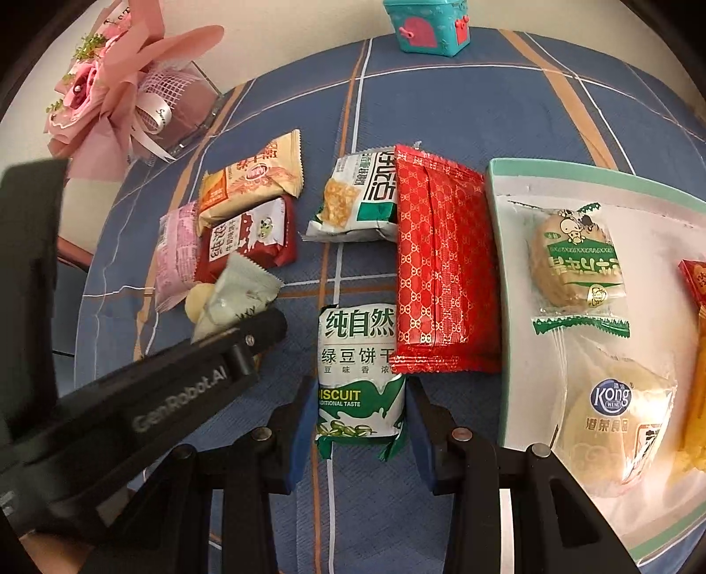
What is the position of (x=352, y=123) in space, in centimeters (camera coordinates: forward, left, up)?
(18.8, 0.4, 15.7)

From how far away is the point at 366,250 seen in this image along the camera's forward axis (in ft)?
0.519

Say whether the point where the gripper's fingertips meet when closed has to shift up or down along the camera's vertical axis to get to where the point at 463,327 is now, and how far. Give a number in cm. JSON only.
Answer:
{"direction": "up", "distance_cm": 2.9}

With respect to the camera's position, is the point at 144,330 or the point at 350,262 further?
the point at 144,330

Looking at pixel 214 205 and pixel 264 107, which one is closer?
pixel 214 205

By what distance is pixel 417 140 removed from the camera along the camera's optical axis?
16.4 centimetres

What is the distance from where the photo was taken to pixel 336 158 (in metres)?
0.184

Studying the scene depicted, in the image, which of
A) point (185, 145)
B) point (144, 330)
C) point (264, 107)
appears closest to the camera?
point (144, 330)

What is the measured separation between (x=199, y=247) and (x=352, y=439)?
0.188m

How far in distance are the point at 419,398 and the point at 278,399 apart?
9.2cm

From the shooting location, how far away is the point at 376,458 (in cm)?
12.6

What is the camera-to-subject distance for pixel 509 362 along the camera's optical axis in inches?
3.83

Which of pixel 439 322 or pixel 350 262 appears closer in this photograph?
pixel 439 322

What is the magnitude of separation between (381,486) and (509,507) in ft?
0.224

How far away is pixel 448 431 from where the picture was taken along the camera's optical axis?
7.8cm

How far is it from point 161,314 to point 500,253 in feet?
0.910

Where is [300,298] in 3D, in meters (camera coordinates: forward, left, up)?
(0.164, 0.035, 0.008)

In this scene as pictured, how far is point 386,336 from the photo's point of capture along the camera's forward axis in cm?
11.8

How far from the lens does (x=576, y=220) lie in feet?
0.326

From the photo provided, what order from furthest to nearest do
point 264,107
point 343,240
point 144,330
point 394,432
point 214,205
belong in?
point 264,107 > point 144,330 > point 214,205 > point 343,240 > point 394,432

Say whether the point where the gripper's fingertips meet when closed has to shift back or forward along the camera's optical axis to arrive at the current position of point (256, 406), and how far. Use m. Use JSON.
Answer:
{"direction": "forward", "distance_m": 0.027}

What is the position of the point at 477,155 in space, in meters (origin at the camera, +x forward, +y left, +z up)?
(0.147, -0.081, 0.105)

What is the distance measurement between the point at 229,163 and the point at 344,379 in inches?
10.04

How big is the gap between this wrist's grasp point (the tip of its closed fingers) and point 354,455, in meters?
0.041

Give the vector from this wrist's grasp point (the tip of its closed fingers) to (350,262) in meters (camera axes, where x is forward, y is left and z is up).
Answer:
(0.030, 0.005, 0.066)

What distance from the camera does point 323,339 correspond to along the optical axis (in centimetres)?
12.4

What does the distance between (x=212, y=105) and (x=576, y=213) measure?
1.646 ft
